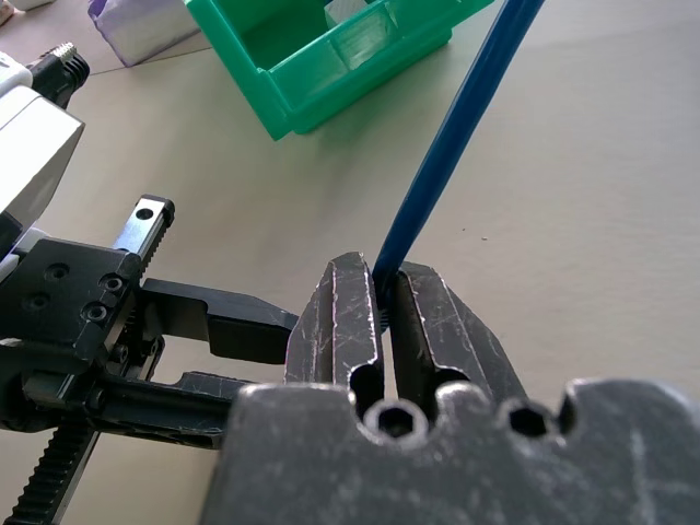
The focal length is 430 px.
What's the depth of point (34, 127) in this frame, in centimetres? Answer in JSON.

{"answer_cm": 8.1}

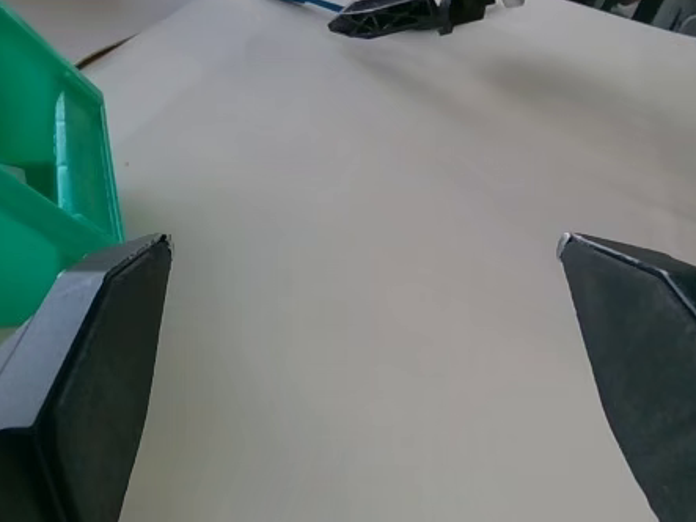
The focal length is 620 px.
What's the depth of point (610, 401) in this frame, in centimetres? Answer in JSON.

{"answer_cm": 9.3}

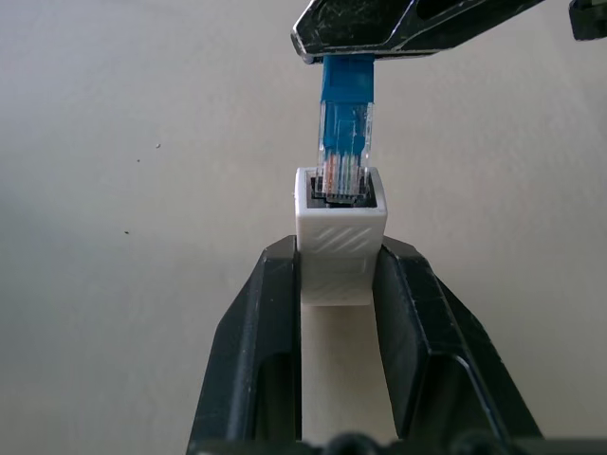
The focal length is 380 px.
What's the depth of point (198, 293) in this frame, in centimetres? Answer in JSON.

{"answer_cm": 11.4}

